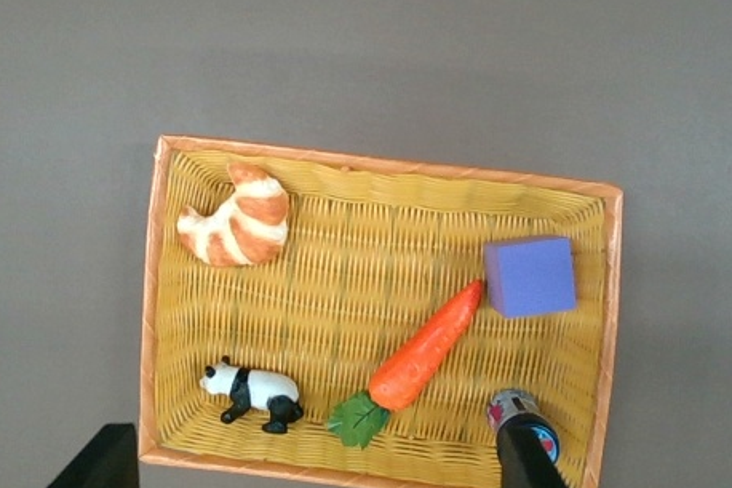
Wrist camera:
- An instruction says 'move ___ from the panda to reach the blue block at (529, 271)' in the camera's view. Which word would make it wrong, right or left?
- Left.
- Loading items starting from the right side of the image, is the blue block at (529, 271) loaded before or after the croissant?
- Before.
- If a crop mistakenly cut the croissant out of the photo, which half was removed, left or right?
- Left.
